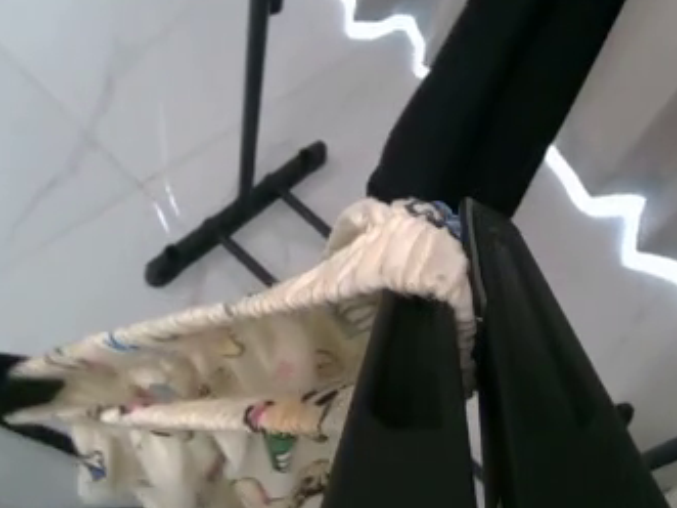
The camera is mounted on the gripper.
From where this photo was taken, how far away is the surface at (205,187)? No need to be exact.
About 117cm.

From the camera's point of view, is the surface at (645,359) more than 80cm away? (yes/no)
Yes.

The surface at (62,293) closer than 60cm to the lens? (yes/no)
No.

